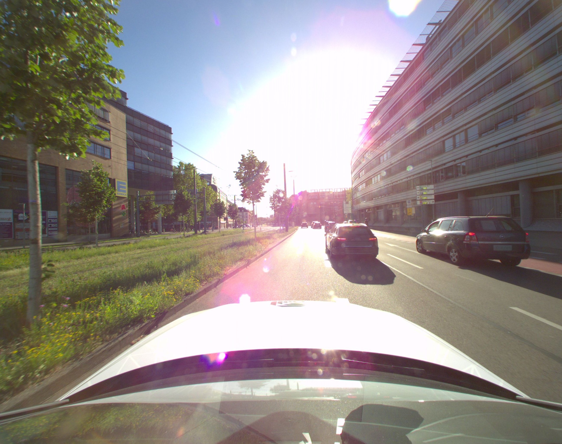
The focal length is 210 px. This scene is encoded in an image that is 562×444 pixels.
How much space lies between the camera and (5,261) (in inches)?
368

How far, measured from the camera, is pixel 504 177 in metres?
18.3

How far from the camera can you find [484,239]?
244 inches

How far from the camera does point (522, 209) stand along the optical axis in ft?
57.0

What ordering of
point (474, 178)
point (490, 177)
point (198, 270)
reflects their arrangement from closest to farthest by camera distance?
1. point (198, 270)
2. point (490, 177)
3. point (474, 178)

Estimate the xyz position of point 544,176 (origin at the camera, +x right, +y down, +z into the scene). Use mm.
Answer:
(20063, -3375, 16247)

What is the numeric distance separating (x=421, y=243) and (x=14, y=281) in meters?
15.9

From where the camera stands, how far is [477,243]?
6.28 m

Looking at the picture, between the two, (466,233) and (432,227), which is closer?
(466,233)

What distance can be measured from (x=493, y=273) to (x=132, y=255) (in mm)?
15881

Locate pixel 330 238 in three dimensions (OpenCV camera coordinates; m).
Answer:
(1.76, 0.68, 8.06)

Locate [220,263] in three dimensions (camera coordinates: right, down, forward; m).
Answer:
(-2.12, 1.38, 6.88)

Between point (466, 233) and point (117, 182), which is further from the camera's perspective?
point (117, 182)

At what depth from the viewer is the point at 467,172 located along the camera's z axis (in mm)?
21869

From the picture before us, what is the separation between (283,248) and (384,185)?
34.2 m

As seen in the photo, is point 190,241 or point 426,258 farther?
point 190,241

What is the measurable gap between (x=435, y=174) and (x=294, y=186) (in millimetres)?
36275

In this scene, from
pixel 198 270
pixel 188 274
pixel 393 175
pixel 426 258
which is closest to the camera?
pixel 188 274

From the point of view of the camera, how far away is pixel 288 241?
1659 centimetres

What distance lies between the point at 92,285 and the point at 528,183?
27.6m

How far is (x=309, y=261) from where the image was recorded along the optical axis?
8192 mm

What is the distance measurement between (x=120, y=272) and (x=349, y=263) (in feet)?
24.0

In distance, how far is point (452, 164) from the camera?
77.7 ft
